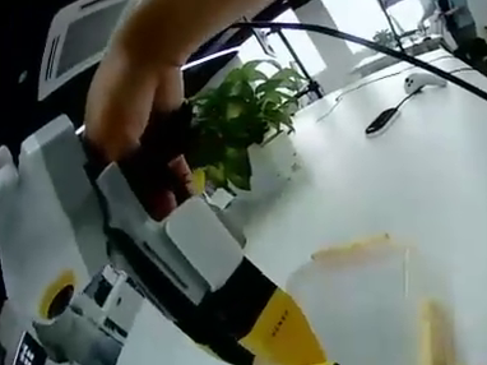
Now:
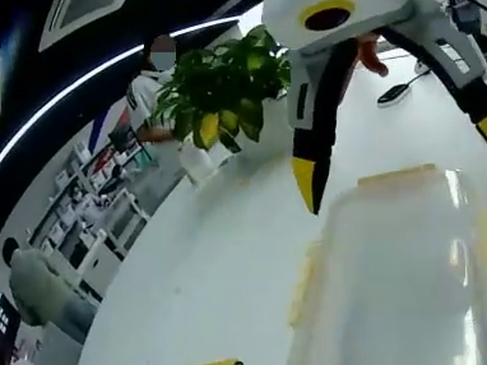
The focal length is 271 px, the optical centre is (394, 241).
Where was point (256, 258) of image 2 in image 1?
hidden
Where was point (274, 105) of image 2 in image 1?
[260, 151]
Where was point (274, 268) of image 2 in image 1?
hidden
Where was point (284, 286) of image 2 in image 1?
hidden
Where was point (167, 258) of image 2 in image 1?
hidden
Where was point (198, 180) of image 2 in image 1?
hidden
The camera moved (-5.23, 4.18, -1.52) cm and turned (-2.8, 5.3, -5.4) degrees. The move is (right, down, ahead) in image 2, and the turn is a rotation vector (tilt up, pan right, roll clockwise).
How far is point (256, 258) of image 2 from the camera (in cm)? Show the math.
In image 1: hidden, so can't triangulate
Depth ≈ 30.4 cm
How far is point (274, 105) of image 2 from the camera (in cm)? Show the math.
In image 1: (260, 151)
Lens distortion: too large to triangulate
Depth ≈ 45.1 cm
